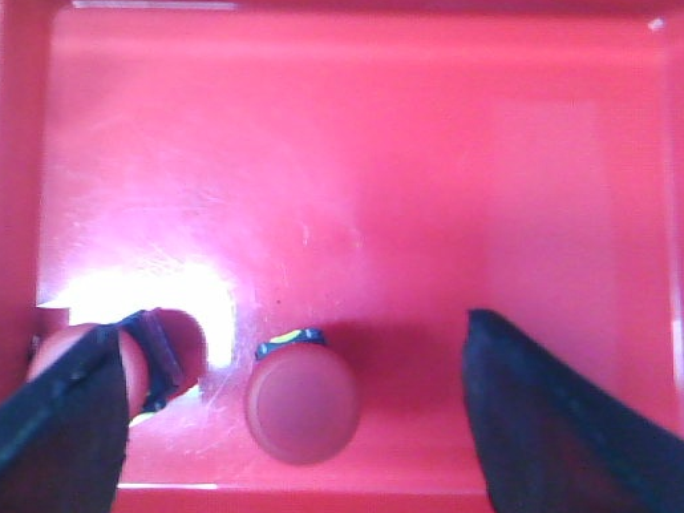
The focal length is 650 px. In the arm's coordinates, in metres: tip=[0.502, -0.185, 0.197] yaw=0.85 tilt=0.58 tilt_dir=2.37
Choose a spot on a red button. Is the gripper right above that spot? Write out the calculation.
Red button: pixel (303, 403)
Going straight down, the gripper lands at: (293, 352)
Gap right in the picture: about 0.003 m
Gap up in the picture: about -0.015 m
Picture right, in the arm's axes = (cos(yaw), sin(yaw)) = (cos(0.85), sin(0.85)) = (0.660, 0.751)
Picture up, in the arm's axes = (-sin(yaw), cos(yaw)) = (-0.751, 0.660)
Move = gap right * picture right + gap up * picture up = 0.003 * (0.660, 0.751) + (-0.015) * (-0.751, 0.660) = (0.013, -0.008) m
Target = tip + move = (0.502, -0.185) + (0.013, -0.008) = (0.515, -0.193) m
Length of the move = sqrt(0.013^2 + (-0.008)^2) = 0.015 m
Lined up (within 0.02 m)? 0.015 < 0.02, so yes
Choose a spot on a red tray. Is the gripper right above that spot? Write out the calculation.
Red tray: pixel (399, 152)
Going straight down, the gripper lands at: (293, 352)
Gap right in the picture: about 0.052 m
Gap up in the picture: about 0.087 m
Picture right, in the arm's axes = (cos(yaw), sin(yaw)) = (cos(0.85), sin(0.85)) = (0.660, 0.751)
Picture up, in the arm's axes = (-sin(yaw), cos(yaw)) = (-0.751, 0.660)
Move = gap right * picture right + gap up * picture up = 0.052 * (0.660, 0.751) + 0.087 * (-0.751, 0.660) = (-0.031, 0.096) m
Target = tip + move = (0.502, -0.185) + (-0.031, 0.096) = (0.471, -0.089) m
Length of the move = sqrt((-0.031)^2 + 0.096^2) = 0.101 m
Lined up (within 0.02 m)? 0.101 >= 0.02, so no
